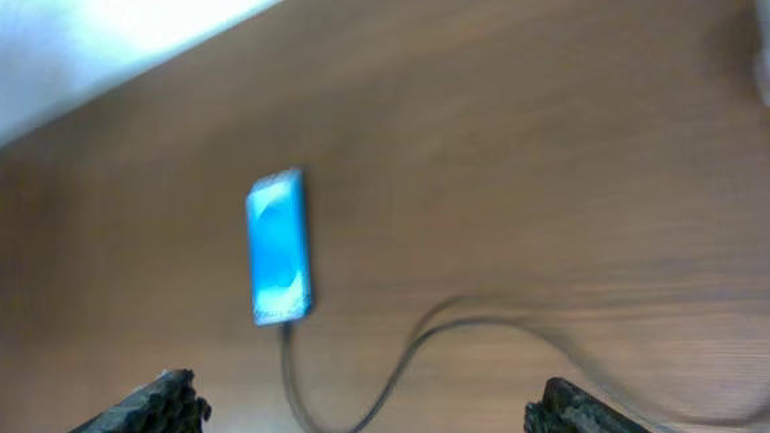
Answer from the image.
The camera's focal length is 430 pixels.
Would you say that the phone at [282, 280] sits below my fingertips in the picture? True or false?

False.

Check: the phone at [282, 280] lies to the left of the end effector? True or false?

True

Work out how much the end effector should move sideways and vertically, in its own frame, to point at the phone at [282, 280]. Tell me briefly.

Move the gripper 3.9 inches left and 6.6 inches down.

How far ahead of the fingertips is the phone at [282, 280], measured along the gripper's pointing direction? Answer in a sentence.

Counting only the direction the gripper points, the phone at [282, 280] is ahead of the jaw tips by 13.3 inches.

